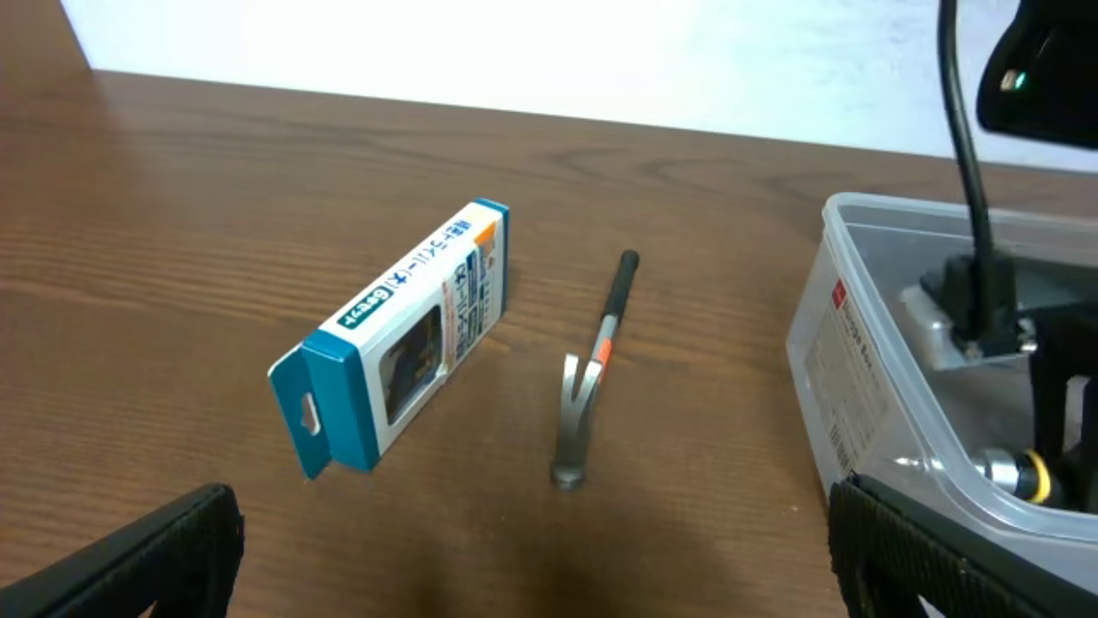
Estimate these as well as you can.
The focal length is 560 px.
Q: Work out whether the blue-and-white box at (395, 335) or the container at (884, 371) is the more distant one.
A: the blue-and-white box
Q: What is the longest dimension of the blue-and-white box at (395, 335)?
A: 14.3 centimeters
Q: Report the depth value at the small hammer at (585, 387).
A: 23.7 centimeters
